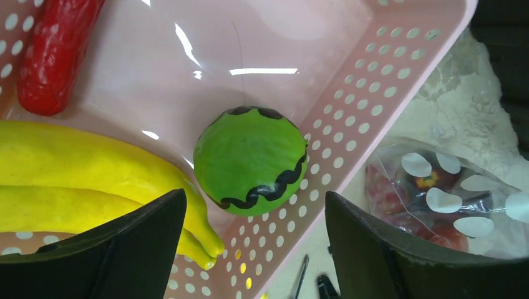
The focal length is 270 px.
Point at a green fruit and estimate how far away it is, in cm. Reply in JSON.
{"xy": [250, 149], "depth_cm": 16.1}
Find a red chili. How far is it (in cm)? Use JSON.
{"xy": [55, 51], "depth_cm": 14.9}
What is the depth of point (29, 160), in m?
0.133
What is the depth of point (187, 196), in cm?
20.2
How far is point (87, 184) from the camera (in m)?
0.163
